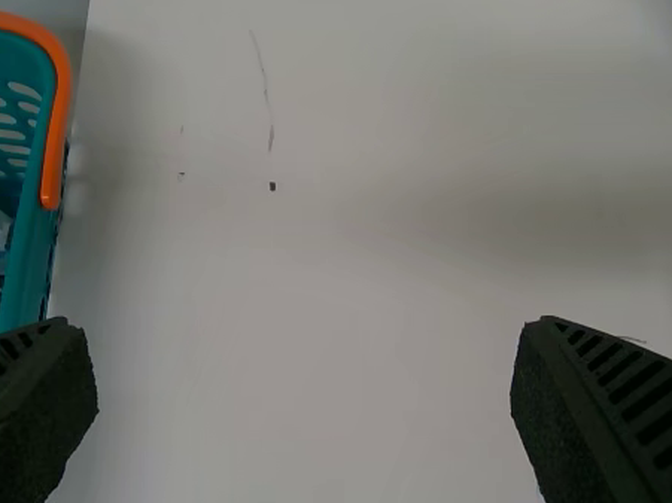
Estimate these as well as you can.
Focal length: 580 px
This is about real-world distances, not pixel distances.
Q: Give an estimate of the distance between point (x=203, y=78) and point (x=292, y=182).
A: 9.8 centimeters
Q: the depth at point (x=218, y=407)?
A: 32.9 centimeters
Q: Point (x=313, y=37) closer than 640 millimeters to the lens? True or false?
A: true
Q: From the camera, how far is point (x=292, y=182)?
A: 38.5 centimeters
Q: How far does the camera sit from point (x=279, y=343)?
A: 34.6 centimeters
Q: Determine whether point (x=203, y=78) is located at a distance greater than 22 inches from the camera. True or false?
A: false
